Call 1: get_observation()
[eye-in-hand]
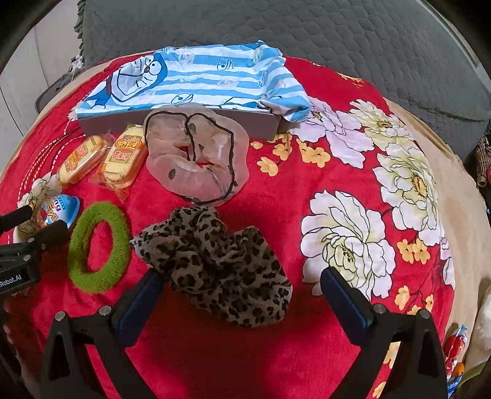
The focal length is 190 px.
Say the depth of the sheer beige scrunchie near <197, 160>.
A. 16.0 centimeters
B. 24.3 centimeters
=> A. 16.0 centimeters
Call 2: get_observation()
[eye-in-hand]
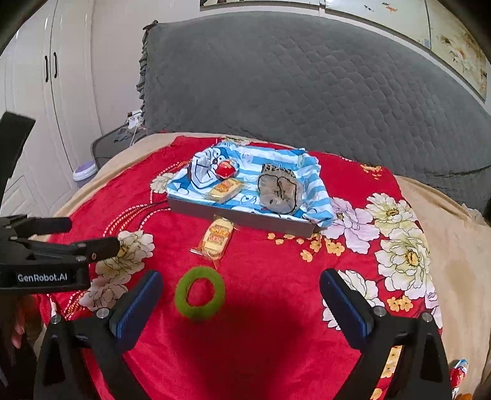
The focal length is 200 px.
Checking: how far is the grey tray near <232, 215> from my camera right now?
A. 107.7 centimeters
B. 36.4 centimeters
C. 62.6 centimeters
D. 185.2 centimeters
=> B. 36.4 centimeters
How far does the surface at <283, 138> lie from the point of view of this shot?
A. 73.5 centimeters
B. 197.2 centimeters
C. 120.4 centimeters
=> A. 73.5 centimeters
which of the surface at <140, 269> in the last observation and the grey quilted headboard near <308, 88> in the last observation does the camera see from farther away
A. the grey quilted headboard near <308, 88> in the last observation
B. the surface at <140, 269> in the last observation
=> A. the grey quilted headboard near <308, 88> in the last observation
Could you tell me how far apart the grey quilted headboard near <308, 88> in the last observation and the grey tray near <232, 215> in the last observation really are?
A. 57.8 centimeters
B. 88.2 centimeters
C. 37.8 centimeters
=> A. 57.8 centimeters
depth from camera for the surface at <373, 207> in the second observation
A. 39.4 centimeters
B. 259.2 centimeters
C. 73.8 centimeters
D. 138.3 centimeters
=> A. 39.4 centimeters
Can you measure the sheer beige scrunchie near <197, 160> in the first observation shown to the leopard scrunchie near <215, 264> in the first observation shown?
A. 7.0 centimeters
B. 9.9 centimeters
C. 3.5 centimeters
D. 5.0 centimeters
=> B. 9.9 centimeters
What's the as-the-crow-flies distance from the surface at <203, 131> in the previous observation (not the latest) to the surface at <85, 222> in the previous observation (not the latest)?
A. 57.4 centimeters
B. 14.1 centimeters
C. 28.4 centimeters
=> B. 14.1 centimeters
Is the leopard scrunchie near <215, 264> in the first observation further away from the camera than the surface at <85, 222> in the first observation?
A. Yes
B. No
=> B. No
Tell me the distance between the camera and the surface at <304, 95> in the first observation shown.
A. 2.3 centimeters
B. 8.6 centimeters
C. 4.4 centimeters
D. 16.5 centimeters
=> D. 16.5 centimeters
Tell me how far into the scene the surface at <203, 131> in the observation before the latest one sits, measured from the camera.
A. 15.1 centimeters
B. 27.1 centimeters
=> A. 15.1 centimeters
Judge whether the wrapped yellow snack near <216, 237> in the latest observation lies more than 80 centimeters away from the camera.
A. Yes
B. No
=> B. No
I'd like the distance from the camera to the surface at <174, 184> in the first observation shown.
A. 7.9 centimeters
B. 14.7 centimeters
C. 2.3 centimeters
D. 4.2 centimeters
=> B. 14.7 centimeters
